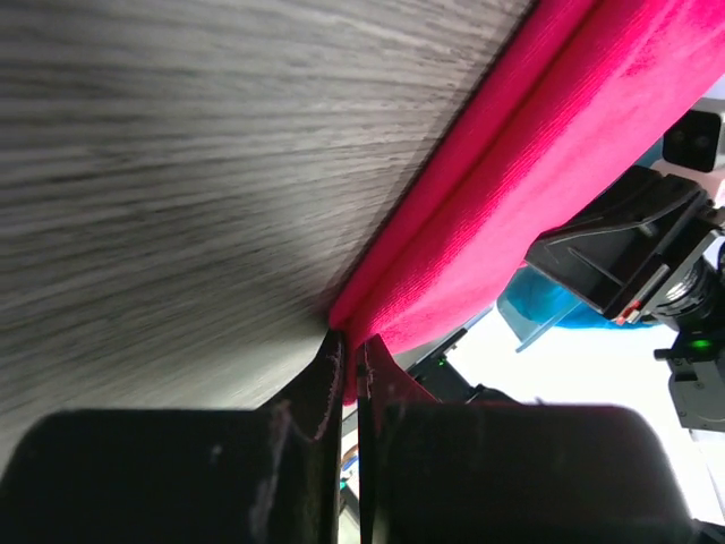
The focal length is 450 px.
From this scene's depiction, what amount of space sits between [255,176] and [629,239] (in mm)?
301

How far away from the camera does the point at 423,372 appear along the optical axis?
600 mm

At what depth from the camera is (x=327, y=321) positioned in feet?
0.468

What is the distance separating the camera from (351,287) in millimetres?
127

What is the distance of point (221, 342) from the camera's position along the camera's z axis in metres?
0.097

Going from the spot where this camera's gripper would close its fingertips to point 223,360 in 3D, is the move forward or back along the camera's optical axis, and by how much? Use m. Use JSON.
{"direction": "back", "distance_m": 0.044}

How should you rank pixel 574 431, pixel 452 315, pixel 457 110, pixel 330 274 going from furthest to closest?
pixel 452 315 > pixel 330 274 > pixel 457 110 > pixel 574 431

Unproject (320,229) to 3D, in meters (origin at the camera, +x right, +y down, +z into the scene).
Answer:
(-0.009, -0.009, 0.089)

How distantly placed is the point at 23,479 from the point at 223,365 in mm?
79

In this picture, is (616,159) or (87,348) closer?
(87,348)

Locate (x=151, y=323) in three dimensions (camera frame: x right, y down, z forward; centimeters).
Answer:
(-3.4, 0.8, 7.1)

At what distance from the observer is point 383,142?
0.266 ft

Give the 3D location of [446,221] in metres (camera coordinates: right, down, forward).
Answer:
(0.021, -0.013, 0.112)

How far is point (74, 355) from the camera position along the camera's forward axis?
6.3cm

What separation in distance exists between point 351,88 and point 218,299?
44 mm

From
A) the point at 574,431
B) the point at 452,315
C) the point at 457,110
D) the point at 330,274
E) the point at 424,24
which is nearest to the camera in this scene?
the point at 574,431

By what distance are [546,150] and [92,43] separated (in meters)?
0.094

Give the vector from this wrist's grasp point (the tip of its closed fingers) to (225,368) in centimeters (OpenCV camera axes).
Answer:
(-3.1, 0.5, -3.9)

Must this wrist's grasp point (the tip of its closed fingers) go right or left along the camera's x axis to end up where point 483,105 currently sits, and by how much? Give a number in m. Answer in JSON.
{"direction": "right", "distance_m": 0.029}

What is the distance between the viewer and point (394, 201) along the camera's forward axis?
0.348ft

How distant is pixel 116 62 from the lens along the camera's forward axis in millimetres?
37

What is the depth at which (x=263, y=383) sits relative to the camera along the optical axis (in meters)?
0.144

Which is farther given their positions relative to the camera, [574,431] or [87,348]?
[87,348]

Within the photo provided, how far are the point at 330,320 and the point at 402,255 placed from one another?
33mm

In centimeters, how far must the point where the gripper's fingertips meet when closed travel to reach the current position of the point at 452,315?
7.1

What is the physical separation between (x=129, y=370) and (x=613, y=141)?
20.2 centimetres

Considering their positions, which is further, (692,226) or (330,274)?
(692,226)
